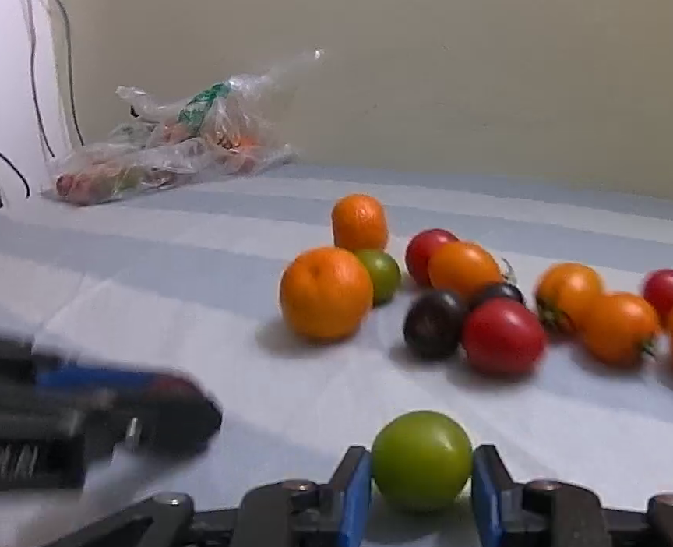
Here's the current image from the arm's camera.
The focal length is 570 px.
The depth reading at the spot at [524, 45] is 439 mm.
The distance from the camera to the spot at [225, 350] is 263 mm.
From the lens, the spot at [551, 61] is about 432 mm away.
